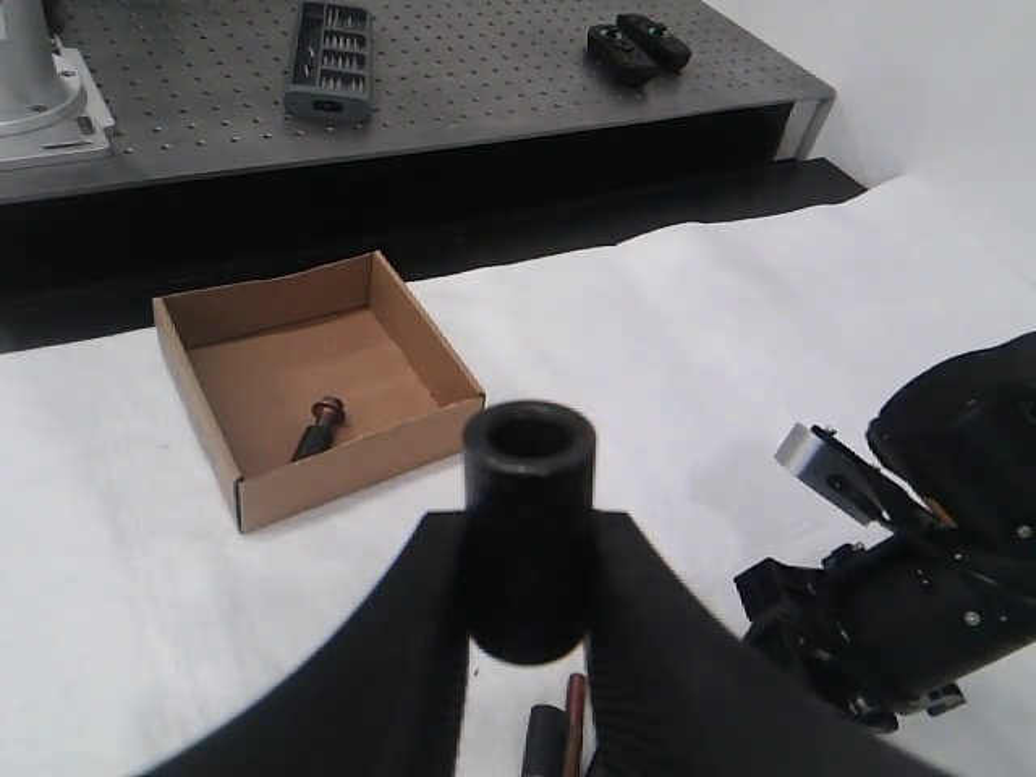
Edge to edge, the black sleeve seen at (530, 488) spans 1.7 centimetres.
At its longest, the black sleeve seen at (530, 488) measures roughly 3.7 centimetres.
